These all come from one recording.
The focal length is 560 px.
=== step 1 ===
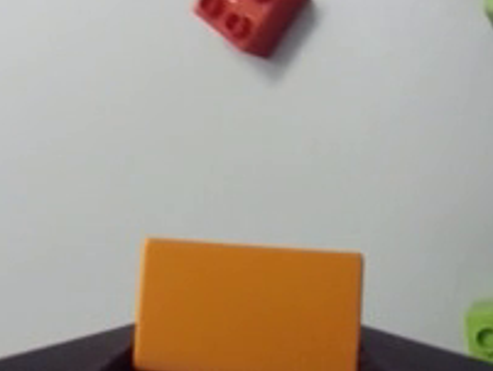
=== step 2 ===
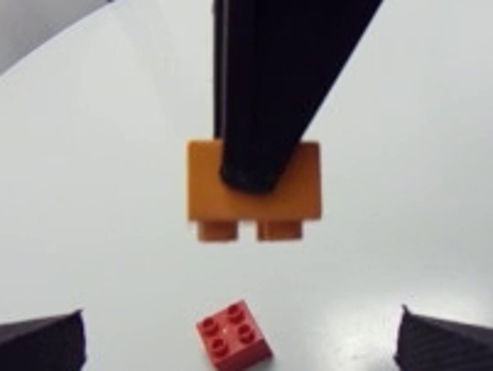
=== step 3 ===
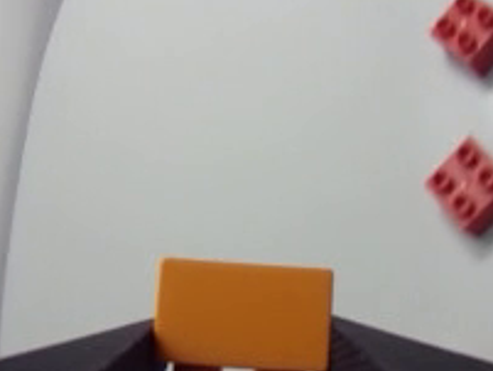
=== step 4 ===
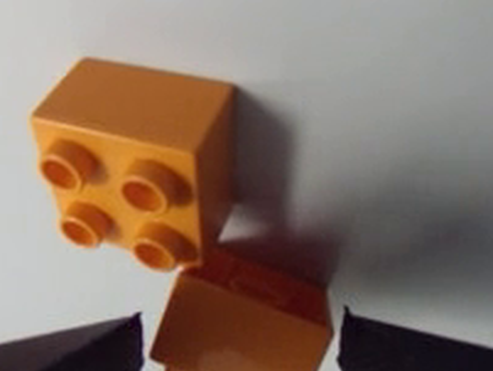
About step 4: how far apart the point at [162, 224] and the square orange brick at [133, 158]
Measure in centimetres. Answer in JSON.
{"answer_cm": 1.6}
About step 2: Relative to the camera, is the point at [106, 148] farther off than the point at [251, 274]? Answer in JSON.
{"answer": true}
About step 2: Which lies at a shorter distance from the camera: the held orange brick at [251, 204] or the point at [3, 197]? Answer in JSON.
{"answer": "held orange brick at [251, 204]"}
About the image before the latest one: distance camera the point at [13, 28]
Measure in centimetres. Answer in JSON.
{"answer_cm": 69.3}
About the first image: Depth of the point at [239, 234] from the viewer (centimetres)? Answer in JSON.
{"answer_cm": 22.9}
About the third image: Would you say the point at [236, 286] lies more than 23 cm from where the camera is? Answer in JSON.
{"answer": false}
